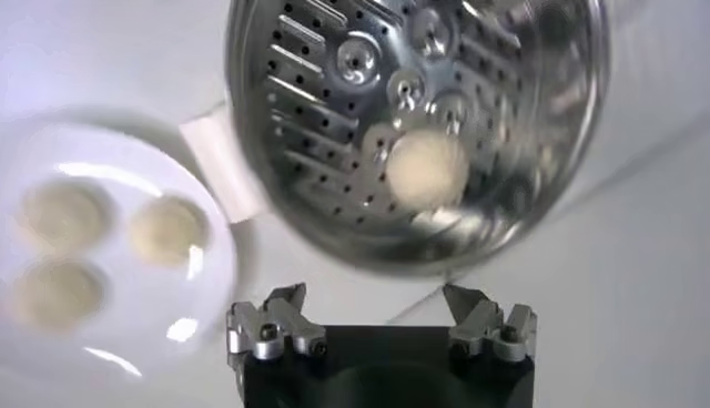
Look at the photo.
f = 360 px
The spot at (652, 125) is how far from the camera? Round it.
That's 56 centimetres.

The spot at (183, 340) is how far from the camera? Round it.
That's 47 centimetres.

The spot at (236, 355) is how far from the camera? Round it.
That's 15 centimetres.

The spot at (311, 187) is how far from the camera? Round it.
That's 34 centimetres.

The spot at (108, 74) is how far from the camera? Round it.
That's 40 centimetres.

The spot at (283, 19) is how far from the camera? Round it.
That's 31 centimetres.

